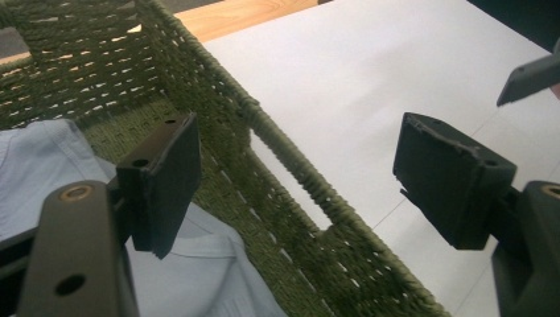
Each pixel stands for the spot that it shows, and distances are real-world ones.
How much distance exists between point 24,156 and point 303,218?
19.8 cm

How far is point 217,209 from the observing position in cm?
24.7

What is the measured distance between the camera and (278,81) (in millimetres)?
352

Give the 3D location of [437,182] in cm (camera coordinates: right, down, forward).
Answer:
(4.9, 0.8, 8.8)

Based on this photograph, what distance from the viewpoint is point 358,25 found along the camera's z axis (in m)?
0.446

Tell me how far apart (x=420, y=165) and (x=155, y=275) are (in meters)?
0.155

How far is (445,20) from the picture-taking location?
0.501 meters

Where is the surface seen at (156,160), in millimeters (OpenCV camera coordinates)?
(-33, 1, 77)

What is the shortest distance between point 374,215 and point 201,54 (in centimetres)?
20.9

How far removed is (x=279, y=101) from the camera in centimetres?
33.5

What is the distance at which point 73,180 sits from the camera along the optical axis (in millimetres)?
212

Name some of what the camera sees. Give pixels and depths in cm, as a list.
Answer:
- white tabletop [370, 73]: 39.1 cm

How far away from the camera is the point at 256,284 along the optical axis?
189 mm

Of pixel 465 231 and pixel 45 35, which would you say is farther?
pixel 45 35

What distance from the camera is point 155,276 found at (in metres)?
0.167

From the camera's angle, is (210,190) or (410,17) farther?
(410,17)

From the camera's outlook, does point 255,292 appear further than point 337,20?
No

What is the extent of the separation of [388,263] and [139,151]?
11.3cm
